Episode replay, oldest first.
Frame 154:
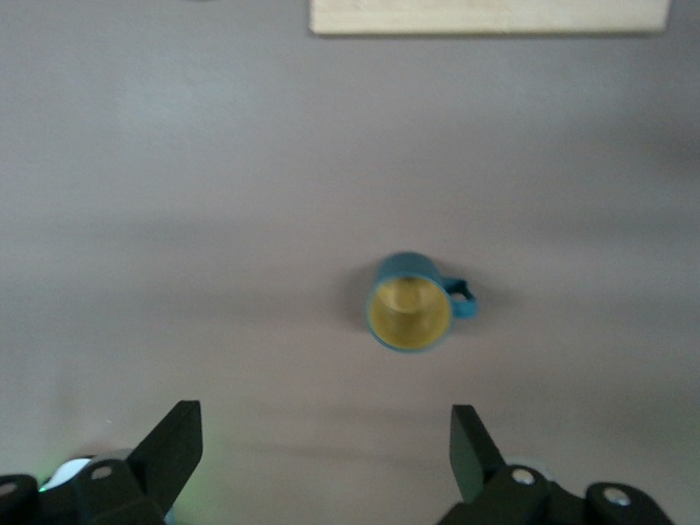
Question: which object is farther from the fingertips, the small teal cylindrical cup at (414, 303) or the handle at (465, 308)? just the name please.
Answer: The small teal cylindrical cup

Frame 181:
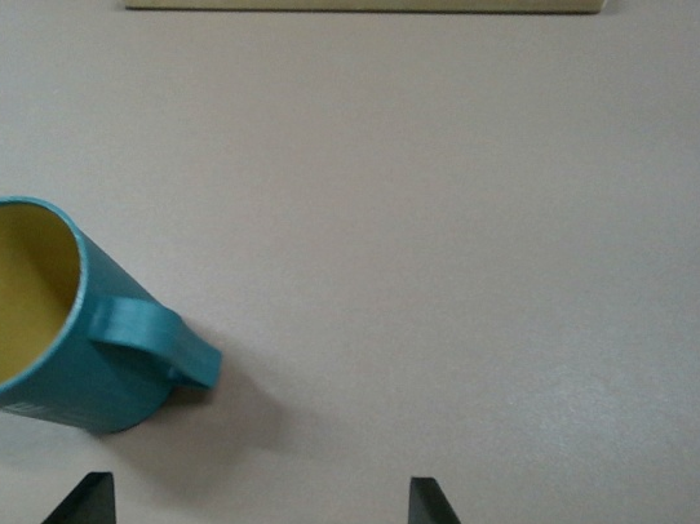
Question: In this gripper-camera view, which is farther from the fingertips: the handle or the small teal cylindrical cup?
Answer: The small teal cylindrical cup

